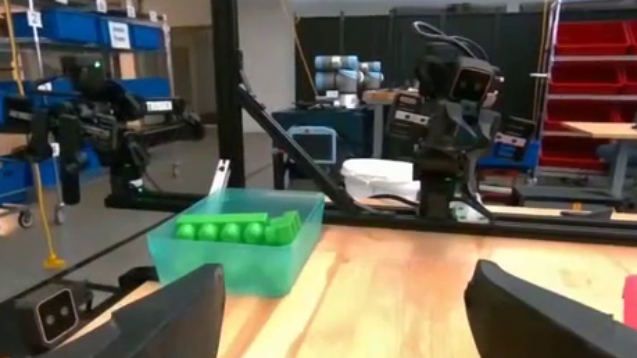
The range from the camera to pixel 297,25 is 473 centimeters.
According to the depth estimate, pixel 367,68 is 314 centimeters from the camera.
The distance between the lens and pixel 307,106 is 286 centimeters.
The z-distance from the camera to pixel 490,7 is 407 centimeters.
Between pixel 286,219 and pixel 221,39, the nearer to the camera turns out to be pixel 286,219.
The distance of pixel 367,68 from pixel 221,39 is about 248 centimeters.
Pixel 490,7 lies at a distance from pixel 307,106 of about 224 centimeters.
